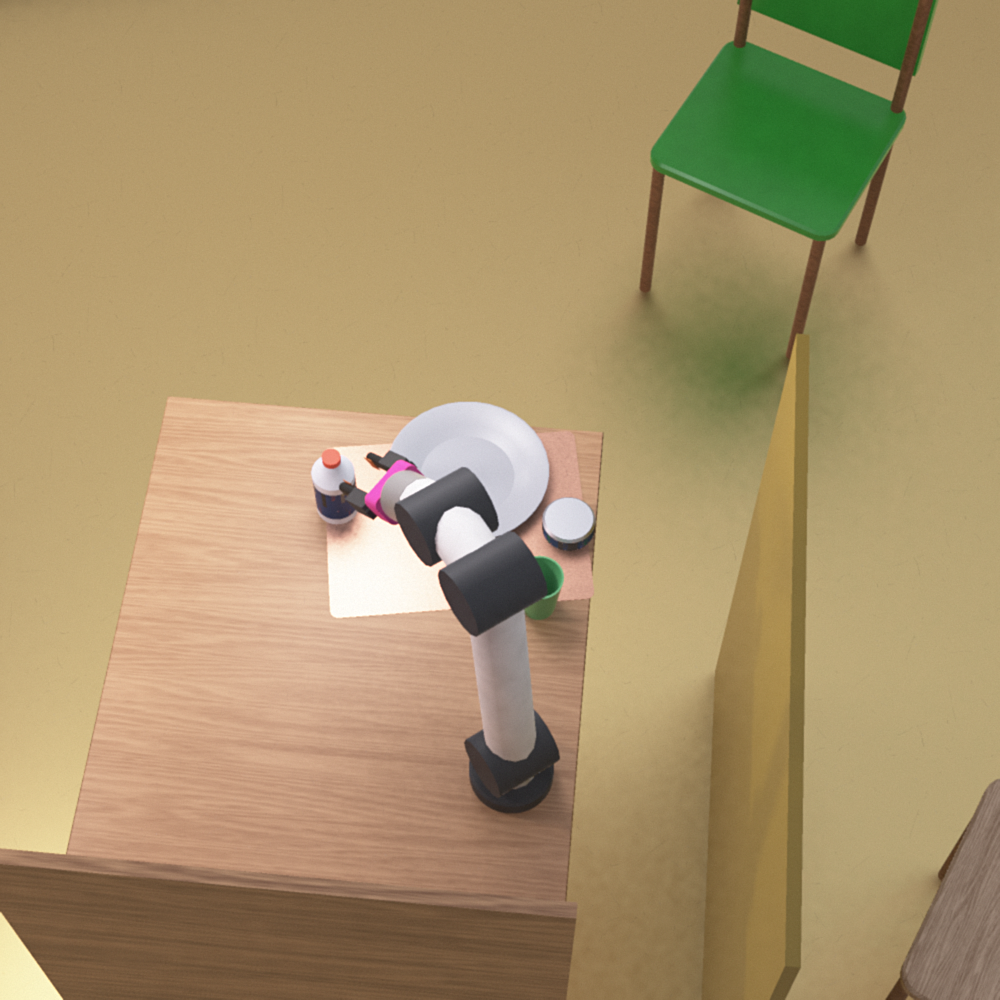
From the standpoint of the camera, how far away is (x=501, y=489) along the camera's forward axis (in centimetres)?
305.1

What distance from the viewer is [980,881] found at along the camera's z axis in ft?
10.412

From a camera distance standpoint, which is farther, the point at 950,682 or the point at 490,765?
the point at 950,682

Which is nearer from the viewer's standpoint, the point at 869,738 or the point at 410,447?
the point at 410,447

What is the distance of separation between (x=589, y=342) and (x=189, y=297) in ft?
3.081

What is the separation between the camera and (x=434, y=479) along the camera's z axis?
3.060 metres

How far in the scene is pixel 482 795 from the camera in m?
2.753

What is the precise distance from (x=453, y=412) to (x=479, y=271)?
1.352m

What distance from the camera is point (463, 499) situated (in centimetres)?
244.3

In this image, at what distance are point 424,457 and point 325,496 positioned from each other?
0.210 meters

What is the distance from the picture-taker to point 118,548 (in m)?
4.020

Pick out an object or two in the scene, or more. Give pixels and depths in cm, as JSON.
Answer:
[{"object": "bottle", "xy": [328, 486], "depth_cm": 292.7}]

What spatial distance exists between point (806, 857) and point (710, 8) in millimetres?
2295

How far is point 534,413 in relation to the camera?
4.200 meters

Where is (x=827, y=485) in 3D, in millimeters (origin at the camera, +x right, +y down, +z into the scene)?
(720, -32, 4108)

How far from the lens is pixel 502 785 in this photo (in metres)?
2.676

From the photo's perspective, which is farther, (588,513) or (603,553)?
(603,553)

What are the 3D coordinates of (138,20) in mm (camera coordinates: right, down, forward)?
(-930, -1234, 4808)
